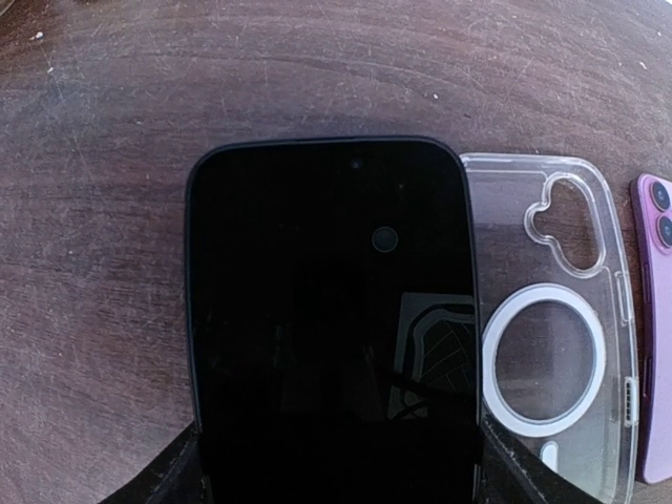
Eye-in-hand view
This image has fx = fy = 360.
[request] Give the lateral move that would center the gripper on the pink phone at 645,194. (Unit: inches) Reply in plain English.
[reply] Taken left-right from the claw, the pink phone at 645,194 is located 6 inches right.
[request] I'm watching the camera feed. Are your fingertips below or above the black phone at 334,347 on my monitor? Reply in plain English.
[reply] The fingertips appear below the black phone at 334,347 in the image.
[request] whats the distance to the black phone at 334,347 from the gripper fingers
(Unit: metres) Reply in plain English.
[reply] The separation between the fingertips and the black phone at 334,347 measures 0.03 metres.
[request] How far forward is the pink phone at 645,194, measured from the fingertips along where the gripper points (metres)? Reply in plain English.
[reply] Projected onto the approach axis, the distance from the fingertips to the pink phone at 645,194 comes to 0.06 metres.
